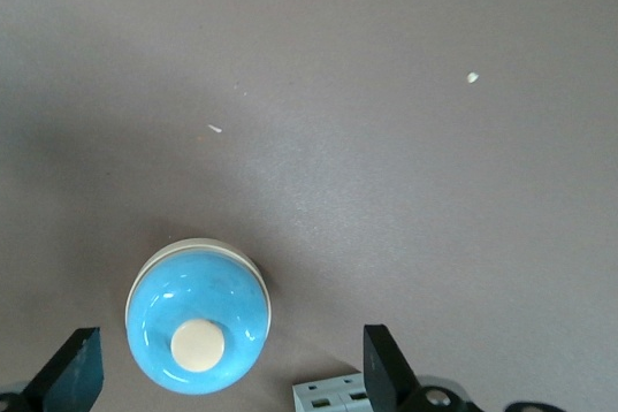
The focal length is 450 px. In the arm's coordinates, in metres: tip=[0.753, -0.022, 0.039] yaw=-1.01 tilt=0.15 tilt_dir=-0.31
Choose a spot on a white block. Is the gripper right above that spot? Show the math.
White block: pixel (334, 406)
Where the gripper would land: (231, 327)
Error right in the image ≈ 0.043 m
Error up in the image ≈ -0.040 m
Image right, in the arm's axes = (cos(yaw), sin(yaw)) = (cos(-1.01), sin(-1.01)) = (0.532, -0.847)
Image up, in the arm's axes = (-sin(yaw), cos(yaw)) = (0.847, 0.532)
Move = error right × image right + error up × image up = 0.043 × (0.532, -0.847) + (-0.040) × (0.847, 0.532) = (-0.011, -0.058) m
New position = tip + move = (0.753, -0.022) + (-0.011, -0.058) = (0.742, -0.080) m
Length of the move = √((-0.011)² + (-0.058)²) = 0.059 m
Lined up (within 0.02 m)? 0.059 ≥ 0.02, so no
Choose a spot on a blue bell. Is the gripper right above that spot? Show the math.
Blue bell: pixel (198, 314)
Where the gripper would land: (231, 327)
Error right in the image ≈ -0.013 m
Error up in the image ≈ 0.006 m
Image right, in the arm's axes = (cos(yaw), sin(yaw)) = (cos(-1.01), sin(-1.01)) = (0.532, -0.847)
Image up, in the arm's axes = (-sin(yaw), cos(yaw)) = (0.847, 0.532)
Move = error right × image right + error up × image up = -0.013 × (0.532, -0.847) + 0.006 × (0.847, 0.532) = (-0.002, 0.014) m
New position = tip + move = (0.753, -0.022) + (-0.002, 0.014) = (0.751, -0.008) m
Length of the move = √((-0.002)² + 0.014²) = 0.014 m
Lined up (within 0.02 m)? 0.014 < 0.02, so yes
